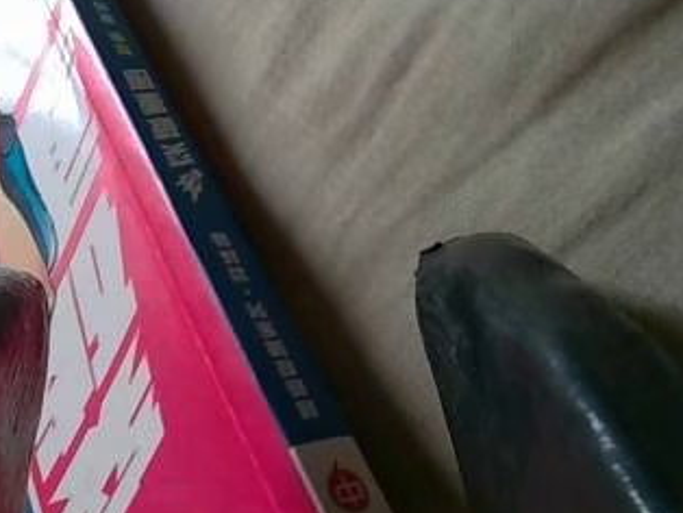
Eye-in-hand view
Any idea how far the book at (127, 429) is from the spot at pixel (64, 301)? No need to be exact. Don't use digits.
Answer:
Three centimetres.
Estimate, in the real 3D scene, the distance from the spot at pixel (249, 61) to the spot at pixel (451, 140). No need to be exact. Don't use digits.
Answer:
Four centimetres.
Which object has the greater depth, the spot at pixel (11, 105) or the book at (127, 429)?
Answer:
The spot at pixel (11, 105).
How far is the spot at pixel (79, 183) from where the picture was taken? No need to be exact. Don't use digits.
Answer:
Fourteen centimetres.
